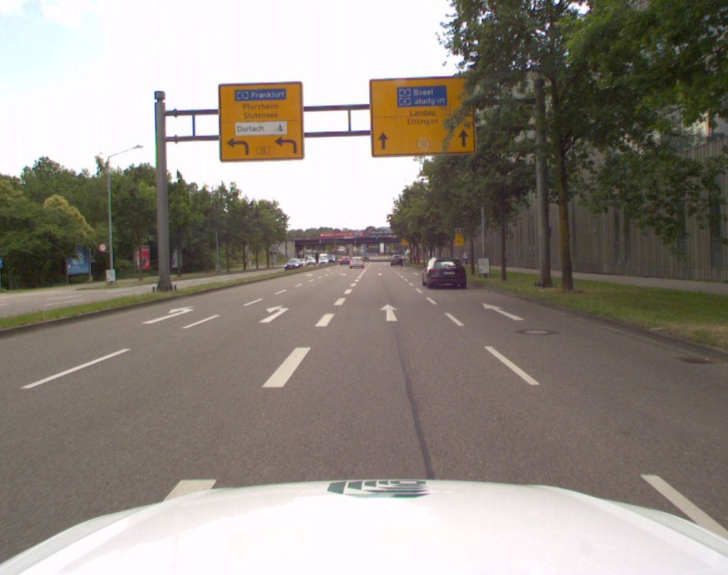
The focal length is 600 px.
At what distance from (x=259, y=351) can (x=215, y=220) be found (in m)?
62.2

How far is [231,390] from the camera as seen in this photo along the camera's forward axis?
6.93 m

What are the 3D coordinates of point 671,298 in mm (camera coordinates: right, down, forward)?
(8438, 270, 16496)

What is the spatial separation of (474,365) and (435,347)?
5.60 feet

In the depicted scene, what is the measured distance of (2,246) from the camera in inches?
1825

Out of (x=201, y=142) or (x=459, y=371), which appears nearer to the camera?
(x=459, y=371)

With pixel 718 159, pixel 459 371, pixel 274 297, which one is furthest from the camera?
pixel 274 297

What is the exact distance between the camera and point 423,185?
4133 centimetres

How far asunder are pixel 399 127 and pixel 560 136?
19.9 feet

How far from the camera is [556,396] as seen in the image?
21.2 ft

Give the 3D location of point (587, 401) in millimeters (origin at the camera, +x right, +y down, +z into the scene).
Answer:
(2290, 1139, 6229)

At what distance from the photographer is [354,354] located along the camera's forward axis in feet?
30.5

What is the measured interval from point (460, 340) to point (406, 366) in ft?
8.44

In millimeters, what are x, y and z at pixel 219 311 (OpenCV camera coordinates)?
(-4041, 642, 16944)

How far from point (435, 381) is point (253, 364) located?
8.93 ft

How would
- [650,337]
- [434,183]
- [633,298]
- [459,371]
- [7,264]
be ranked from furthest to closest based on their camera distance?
[7,264] → [434,183] → [633,298] → [650,337] → [459,371]

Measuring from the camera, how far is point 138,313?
54.5 feet

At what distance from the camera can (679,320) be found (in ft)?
37.7

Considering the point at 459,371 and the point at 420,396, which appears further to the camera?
the point at 459,371

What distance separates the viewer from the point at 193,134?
2304 cm

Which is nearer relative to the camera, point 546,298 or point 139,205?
point 546,298

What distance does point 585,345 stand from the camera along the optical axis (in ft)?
32.8

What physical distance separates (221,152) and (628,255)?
21255mm
